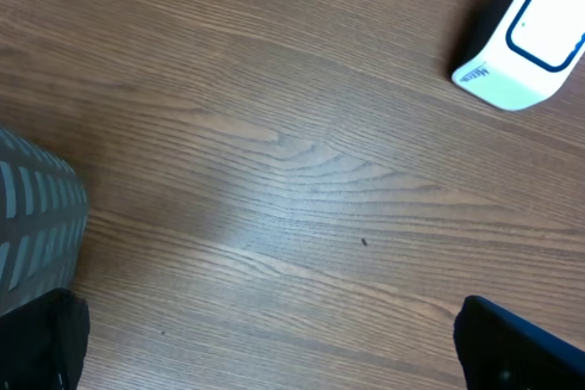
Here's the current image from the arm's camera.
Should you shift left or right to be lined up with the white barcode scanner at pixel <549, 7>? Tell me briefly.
Confirmed: right.
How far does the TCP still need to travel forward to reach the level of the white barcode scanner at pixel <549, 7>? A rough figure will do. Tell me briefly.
About 13 inches along the axis.
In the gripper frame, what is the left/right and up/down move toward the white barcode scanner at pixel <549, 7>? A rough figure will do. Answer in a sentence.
Shift 10 inches to the right and 2 inches up.
